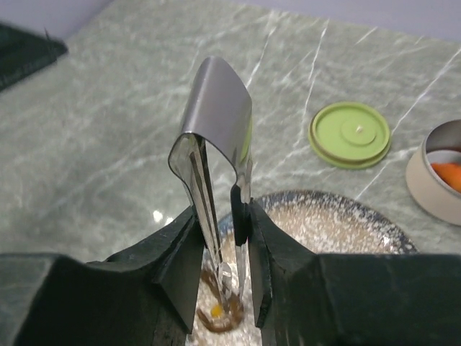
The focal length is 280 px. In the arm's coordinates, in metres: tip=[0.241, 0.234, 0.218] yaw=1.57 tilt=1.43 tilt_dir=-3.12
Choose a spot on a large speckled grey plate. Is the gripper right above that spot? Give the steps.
Large speckled grey plate: pixel (328, 223)
Where the gripper would land: (225, 206)
Offset right in the picture ≈ 0.087 m
Offset up in the picture ≈ 0.065 m (measured parallel to the ground, though from here the point appears below the landing spot)
Picture right, in the arm's axes = (cos(yaw), sin(yaw)) = (cos(1.57), sin(1.57)) = (0.001, 1.000)
Picture up, in the arm's axes = (-sin(yaw), cos(yaw)) = (-1.000, 0.001)
Move = offset right × picture right + offset up × picture up = 0.087 × (0.001, 1.000) + 0.065 × (-1.000, 0.001) = (-0.065, 0.087) m
Goal = tip + move = (0.241, 0.234) + (-0.065, 0.087) = (0.176, 0.321) m
Length of the move = √((-0.065)² + 0.087²) = 0.109 m
Lined up (within 0.02 m)? 0.109 ≥ 0.02, so no
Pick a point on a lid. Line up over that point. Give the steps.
Lid: pixel (349, 135)
Where the gripper would land: (225, 206)
Offset right in the picture ≈ 0.136 m
Offset up in the picture ≈ 0.192 m
Picture right, in the arm's axes = (cos(yaw), sin(yaw)) = (cos(1.57), sin(1.57)) = (0.001, 1.000)
Picture up, in the arm's axes = (-sin(yaw), cos(yaw)) = (-1.000, 0.001)
Move = offset right × picture right + offset up × picture up = 0.136 × (0.001, 1.000) + 0.192 × (-1.000, 0.001) = (-0.192, 0.136) m
Goal = tip + move = (0.241, 0.234) + (-0.192, 0.136) = (0.049, 0.370) m
Length of the move = √((-0.192)² + 0.136²) = 0.235 m
Lined up to begin with (within 0.02 m)? 0.235 ≥ 0.02, so no
